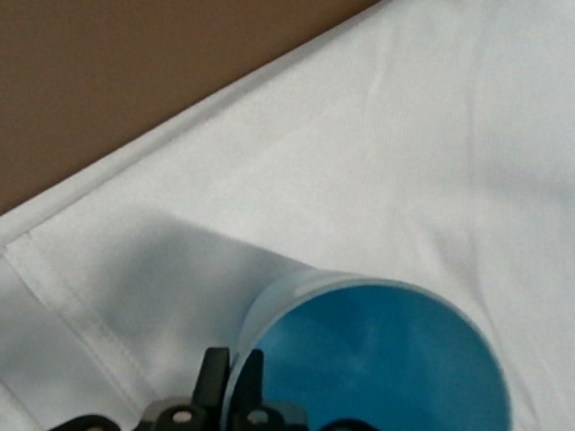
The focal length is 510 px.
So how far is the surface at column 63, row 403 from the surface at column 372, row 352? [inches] 4.5in
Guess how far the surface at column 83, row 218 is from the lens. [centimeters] 17.3cm
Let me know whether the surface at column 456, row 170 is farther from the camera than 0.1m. yes
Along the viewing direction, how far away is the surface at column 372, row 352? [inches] 8.0in
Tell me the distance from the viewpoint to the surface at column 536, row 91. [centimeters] 23.0cm
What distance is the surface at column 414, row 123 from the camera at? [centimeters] 21.4cm
